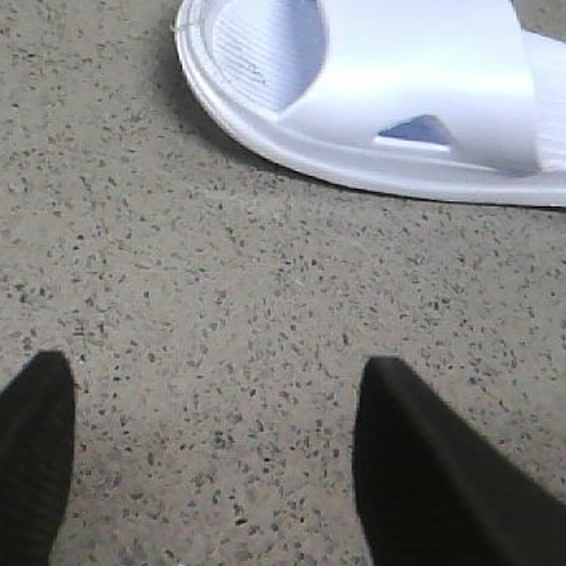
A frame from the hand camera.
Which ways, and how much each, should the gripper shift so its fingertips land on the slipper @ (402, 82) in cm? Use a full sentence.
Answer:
In gripper coordinates, the offset from the fingertips to the slipper @ (402, 82) is 6.4 centimetres right, 1.0 centimetres up and 16.7 centimetres forward.
